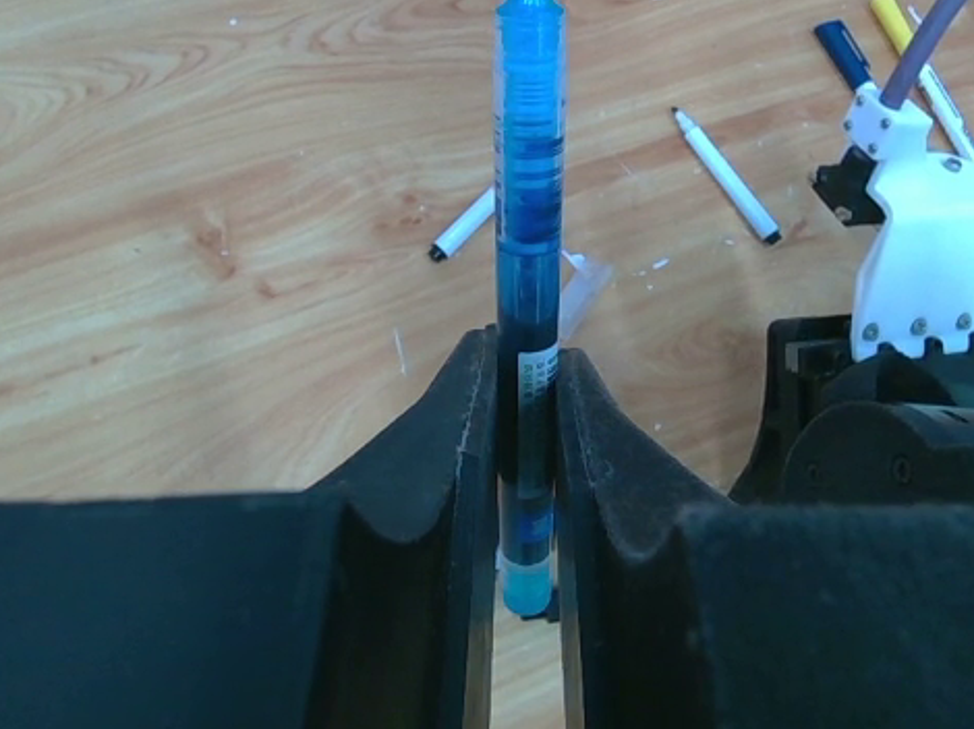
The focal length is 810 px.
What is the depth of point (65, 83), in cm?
38.0
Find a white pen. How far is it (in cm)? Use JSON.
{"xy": [693, 133], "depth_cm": 41.2}
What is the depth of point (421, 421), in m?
0.103
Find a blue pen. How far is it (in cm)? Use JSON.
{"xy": [527, 67], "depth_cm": 10.4}
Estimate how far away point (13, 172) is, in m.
0.365
